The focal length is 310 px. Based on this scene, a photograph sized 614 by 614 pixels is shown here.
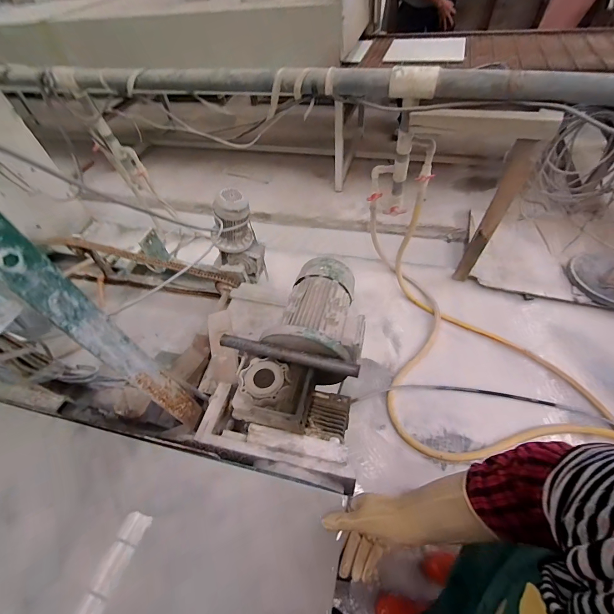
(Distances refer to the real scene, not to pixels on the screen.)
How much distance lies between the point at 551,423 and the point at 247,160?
2.564 meters

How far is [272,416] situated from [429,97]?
1.086 metres

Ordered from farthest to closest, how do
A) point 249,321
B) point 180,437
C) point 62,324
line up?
point 249,321 > point 180,437 > point 62,324

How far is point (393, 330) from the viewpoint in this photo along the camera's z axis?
152.1 centimetres

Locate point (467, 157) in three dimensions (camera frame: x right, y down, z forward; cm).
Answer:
(113.5, -105.5, 217.8)

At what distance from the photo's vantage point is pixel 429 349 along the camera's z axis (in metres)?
1.544

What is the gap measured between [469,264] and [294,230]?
105.1 centimetres

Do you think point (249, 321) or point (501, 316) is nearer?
point (249, 321)

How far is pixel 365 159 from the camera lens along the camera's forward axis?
8.045ft

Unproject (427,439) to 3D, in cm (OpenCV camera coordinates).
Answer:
(47.5, 52.3, 121.8)

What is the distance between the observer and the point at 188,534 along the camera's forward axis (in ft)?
1.560

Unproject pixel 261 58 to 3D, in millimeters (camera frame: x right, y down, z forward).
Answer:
(-236, -1283, 1595)

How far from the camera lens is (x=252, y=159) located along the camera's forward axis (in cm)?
252.0

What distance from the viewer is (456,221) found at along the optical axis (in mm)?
1928

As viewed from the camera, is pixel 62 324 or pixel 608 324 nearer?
pixel 62 324

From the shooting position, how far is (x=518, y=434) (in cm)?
121.1

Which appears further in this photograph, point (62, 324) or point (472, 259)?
point (472, 259)

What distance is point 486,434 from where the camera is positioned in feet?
4.005

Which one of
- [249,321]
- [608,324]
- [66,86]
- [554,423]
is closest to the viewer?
[249,321]

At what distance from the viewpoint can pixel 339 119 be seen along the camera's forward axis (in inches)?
72.73

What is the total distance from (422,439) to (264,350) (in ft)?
3.079

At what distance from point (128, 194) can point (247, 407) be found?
2102mm

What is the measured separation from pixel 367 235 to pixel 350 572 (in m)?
1.683
